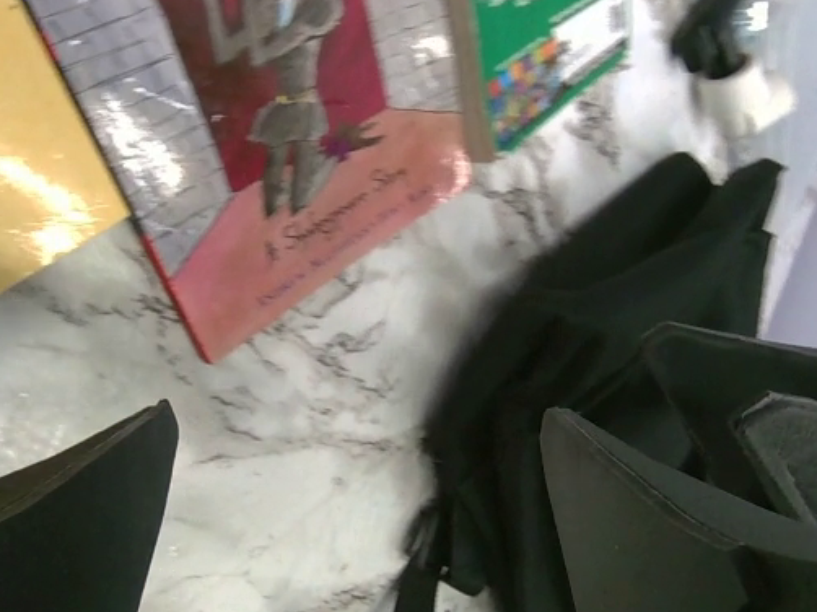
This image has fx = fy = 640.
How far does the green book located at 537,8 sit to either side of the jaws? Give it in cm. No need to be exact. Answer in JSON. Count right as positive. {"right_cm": 7}
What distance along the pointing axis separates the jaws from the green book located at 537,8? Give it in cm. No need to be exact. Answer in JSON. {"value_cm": 18}
